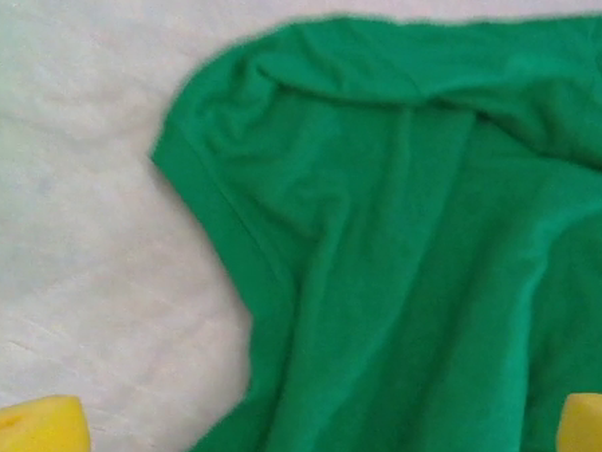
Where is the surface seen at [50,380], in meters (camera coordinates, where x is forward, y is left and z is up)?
(0.224, 0.105, -0.065)

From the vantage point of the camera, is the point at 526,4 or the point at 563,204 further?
the point at 526,4

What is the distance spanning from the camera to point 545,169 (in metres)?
0.310

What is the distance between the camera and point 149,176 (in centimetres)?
26.4

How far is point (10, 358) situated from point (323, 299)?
0.450 feet

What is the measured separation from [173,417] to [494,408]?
0.141 metres

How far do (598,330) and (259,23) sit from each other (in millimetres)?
257

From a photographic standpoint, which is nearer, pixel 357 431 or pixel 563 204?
pixel 357 431

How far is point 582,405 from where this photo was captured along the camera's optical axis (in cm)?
8.4

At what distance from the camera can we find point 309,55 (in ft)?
0.996

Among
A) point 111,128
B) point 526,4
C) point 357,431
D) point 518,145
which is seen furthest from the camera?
point 526,4

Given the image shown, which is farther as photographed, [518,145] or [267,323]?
[518,145]

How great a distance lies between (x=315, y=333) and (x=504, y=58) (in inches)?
8.63

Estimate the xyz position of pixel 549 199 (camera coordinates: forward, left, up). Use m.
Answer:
(0.296, -0.142, 0.015)

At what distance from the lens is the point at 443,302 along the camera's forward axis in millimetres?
264

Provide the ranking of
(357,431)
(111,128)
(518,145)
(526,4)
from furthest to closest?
1. (526,4)
2. (518,145)
3. (111,128)
4. (357,431)

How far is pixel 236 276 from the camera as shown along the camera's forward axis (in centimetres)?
24.9

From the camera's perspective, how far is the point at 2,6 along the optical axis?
280 mm

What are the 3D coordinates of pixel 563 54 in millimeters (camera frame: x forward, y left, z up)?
(353, -181, 118)

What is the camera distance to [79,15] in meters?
0.288

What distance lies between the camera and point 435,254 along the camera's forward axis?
0.276m

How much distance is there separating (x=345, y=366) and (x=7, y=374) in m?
0.143

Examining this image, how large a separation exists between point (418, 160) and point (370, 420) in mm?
144
